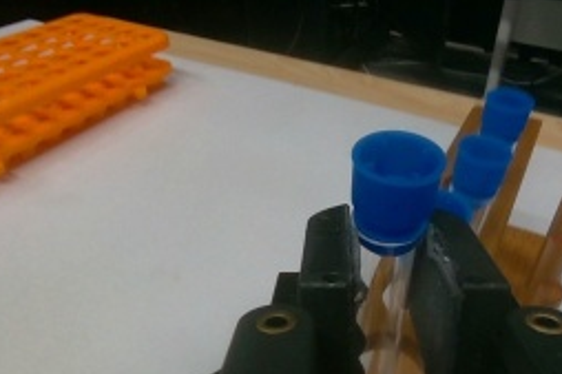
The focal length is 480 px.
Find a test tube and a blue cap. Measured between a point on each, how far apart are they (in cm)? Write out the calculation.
Test tube: pixel (483, 151), depth ≈ 14.1 cm
Blue cap: pixel (399, 162), depth ≈ 8.5 cm
Difference in the image plane ≈ 3.4 cm
Depth difference = 14.1 - 8.5 = 5.6 cm
Straight-line distance = √(difference in the image plane² + depth difference²) = √(3.4² + 5.6²) = 6.6 cm
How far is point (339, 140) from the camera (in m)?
0.38
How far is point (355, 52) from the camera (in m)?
1.93
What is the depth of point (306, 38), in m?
1.59
